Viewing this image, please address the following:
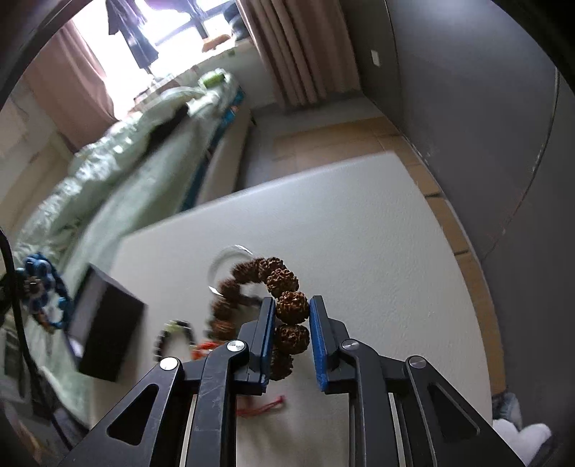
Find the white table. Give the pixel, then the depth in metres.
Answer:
(377, 234), 0.170 metres

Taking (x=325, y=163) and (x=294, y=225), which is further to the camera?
(x=325, y=163)

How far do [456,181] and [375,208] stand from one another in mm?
621

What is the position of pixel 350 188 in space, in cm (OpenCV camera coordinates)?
(5.8, -5.7, 20.4)

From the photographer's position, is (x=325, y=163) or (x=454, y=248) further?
(x=325, y=163)

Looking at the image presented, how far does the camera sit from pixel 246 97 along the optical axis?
1.267 metres

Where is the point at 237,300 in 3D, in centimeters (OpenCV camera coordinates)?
(-4.0, 4.0, 16.0)

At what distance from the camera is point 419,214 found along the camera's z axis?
0.536ft

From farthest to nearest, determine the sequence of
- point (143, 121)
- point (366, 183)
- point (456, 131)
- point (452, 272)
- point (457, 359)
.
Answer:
point (143, 121), point (456, 131), point (366, 183), point (452, 272), point (457, 359)

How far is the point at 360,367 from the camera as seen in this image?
0.201ft

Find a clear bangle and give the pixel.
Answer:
[228,254]

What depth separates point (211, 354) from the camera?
7.1 centimetres

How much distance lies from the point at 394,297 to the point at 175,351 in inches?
7.54

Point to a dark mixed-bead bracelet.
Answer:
(169, 331)

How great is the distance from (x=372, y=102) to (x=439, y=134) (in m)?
0.824

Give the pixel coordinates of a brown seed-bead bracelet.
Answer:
(291, 306)

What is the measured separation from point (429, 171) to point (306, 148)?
0.609 metres

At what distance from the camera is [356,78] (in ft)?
3.693

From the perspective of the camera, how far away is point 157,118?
55.2 centimetres

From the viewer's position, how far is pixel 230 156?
0.881m

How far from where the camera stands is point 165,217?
0.445 m
